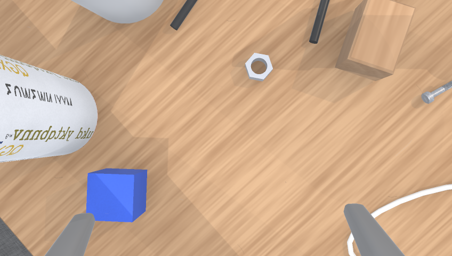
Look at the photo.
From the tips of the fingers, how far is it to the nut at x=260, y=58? My estimate: 12 cm.
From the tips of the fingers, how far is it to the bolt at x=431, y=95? My estimate: 17 cm.
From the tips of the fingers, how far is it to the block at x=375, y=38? My estimate: 14 cm.
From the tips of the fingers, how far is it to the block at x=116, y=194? My estimate: 10 cm.
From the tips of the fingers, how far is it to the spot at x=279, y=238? My estimate: 11 cm.
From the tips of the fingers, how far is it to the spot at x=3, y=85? My estimate: 10 cm.
